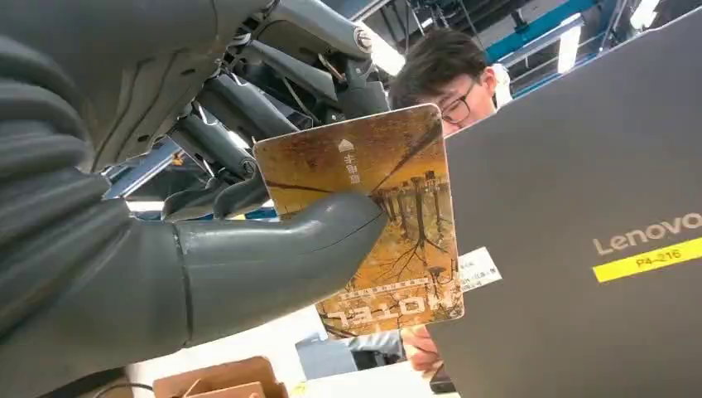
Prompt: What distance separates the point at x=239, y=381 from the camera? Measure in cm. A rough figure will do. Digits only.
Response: 31

